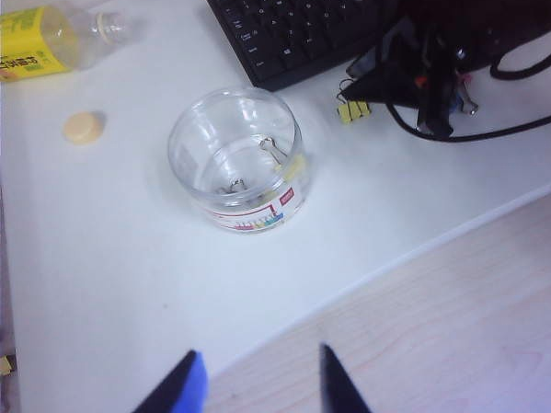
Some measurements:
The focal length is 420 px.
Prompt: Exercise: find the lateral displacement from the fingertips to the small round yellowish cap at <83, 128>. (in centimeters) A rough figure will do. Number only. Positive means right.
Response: -21

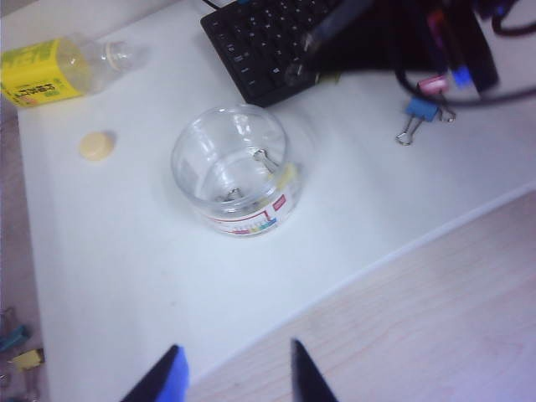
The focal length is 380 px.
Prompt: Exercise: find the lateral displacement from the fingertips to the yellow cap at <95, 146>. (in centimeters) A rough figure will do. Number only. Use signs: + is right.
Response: -19

